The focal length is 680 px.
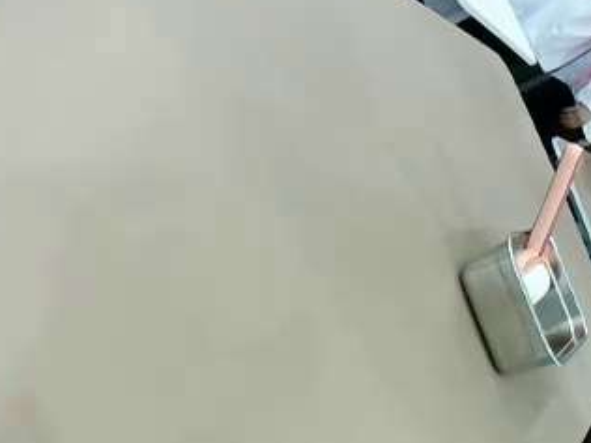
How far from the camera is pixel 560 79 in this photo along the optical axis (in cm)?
202.9

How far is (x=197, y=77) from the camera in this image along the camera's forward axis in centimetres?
39.7

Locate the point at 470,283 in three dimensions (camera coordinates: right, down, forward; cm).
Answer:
(15.1, 5.2, 57.2)

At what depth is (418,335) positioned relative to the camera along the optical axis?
47.8 cm

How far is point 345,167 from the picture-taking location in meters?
0.50

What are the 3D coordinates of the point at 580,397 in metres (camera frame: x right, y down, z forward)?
(0.345, 0.210, 0.753)

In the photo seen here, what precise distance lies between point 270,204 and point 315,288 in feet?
0.18

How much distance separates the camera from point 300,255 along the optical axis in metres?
0.40

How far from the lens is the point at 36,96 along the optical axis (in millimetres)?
291

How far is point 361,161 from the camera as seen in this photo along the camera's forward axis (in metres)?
0.53

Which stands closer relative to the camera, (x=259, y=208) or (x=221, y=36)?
(x=259, y=208)

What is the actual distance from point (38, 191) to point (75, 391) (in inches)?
3.33

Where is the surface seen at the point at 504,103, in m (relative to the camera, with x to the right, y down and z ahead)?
(0.328, -0.195, 1.045)

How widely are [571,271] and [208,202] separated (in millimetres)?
768

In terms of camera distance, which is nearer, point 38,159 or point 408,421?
point 38,159

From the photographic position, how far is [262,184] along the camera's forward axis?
404mm

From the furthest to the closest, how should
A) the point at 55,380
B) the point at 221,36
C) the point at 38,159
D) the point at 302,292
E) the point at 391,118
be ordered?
the point at 391,118 → the point at 221,36 → the point at 302,292 → the point at 38,159 → the point at 55,380

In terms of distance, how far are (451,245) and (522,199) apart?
13.26 inches

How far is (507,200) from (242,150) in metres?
0.51

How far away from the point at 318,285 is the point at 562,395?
43.2 centimetres

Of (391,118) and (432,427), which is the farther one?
(391,118)

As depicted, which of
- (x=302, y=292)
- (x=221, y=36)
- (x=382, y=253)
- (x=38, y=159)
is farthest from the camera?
(x=382, y=253)

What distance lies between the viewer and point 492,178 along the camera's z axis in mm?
807
